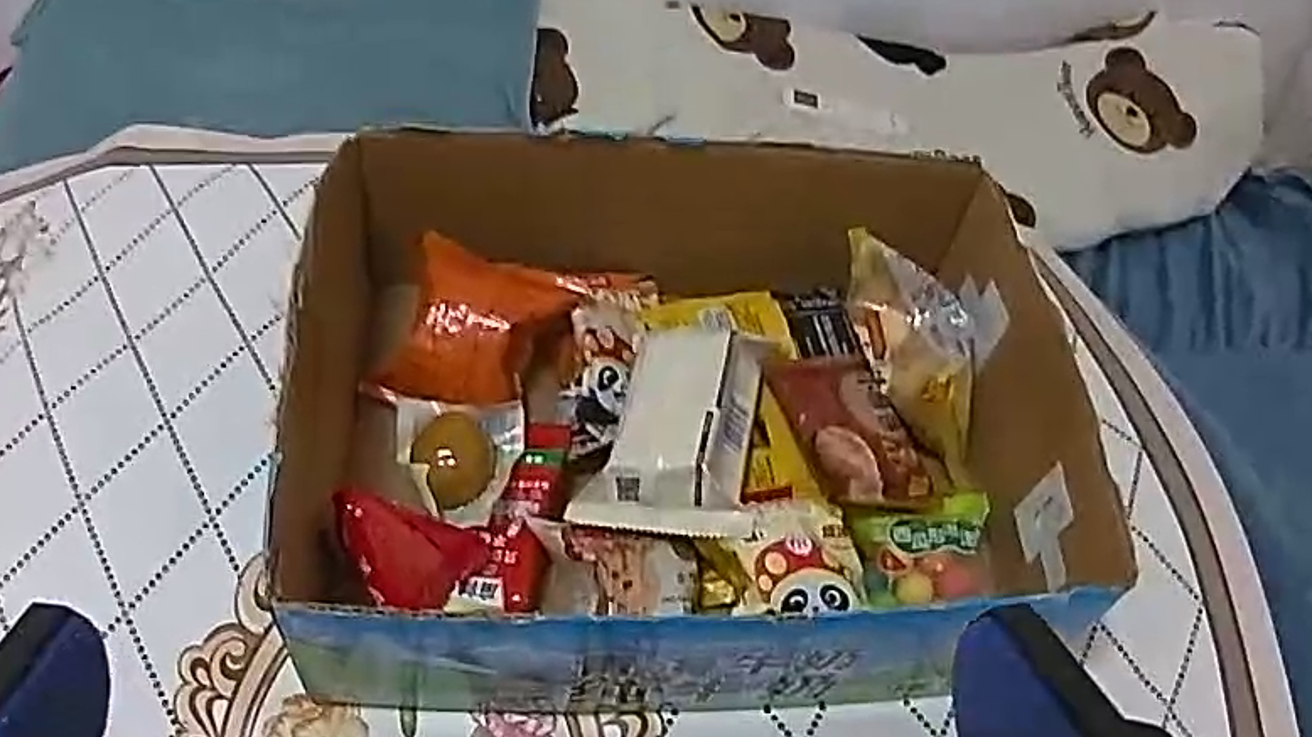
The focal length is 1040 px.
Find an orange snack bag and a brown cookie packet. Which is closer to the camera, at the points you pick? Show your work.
Orange snack bag: at (476, 321), depth ≈ 48.0 cm
Brown cookie packet: at (854, 447), depth ≈ 43.6 cm
Comparison: 43.6 < 48.0
Closer to the camera: brown cookie packet
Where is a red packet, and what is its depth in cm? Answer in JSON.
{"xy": [417, 552], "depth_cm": 41.4}
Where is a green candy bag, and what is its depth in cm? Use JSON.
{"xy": [921, 540], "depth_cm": 42.2}
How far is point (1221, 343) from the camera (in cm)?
102.7
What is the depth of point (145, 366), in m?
0.512
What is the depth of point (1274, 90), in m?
1.273
